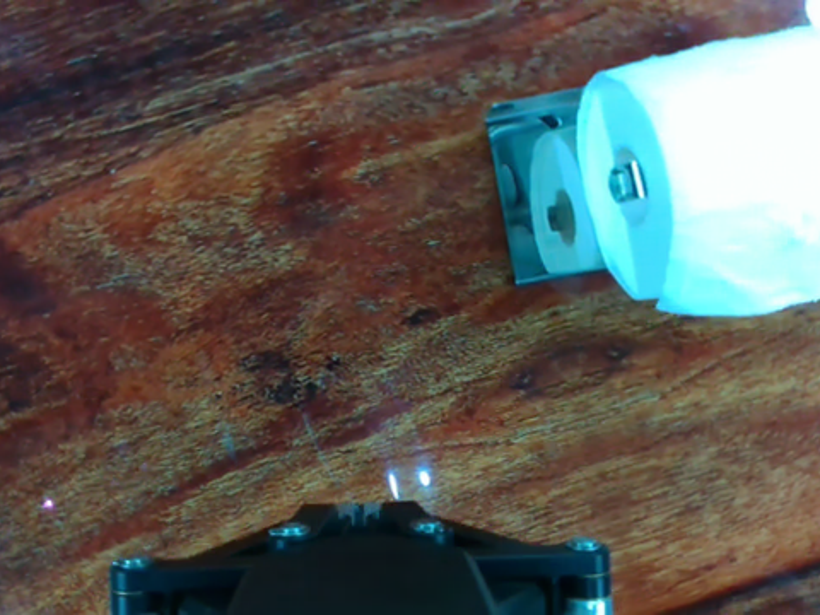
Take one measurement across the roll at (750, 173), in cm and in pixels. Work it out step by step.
True size ≈ 12.3 cm
Edges: (727, 42), (774, 309)
Size in the image = √((774 − 727)² + (309 − 42)²) = 271 px
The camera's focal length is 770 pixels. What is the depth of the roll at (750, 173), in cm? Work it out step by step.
Depth = focal length × true size ÷ size in the image = 770 × 12.3 ÷ 271 = 34.9 cm
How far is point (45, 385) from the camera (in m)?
0.436
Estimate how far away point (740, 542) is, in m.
0.456
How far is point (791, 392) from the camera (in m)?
0.452
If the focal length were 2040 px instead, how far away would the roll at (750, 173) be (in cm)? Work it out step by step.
Depth = focal length × true size ÷ size in the image = 2040 × 12.3 ÷ 271 = 92.6 cm
